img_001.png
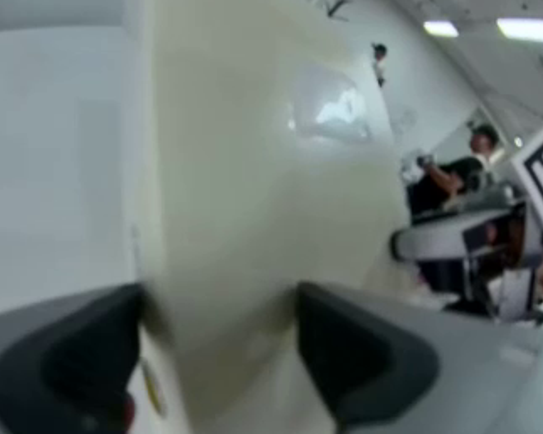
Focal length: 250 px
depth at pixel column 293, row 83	0.12 m
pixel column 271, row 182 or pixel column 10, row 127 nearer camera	Pixel column 271, row 182
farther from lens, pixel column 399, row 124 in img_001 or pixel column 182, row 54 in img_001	Pixel column 399, row 124 in img_001
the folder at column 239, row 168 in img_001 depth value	0.10 m
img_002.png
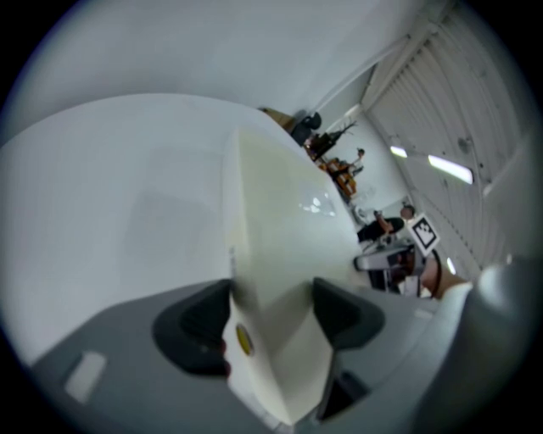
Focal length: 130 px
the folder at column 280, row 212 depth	0.12 m
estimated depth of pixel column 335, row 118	2.65 m
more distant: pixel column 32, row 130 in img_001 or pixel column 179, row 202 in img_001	Pixel column 32, row 130 in img_001
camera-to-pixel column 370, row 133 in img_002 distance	3.27 m
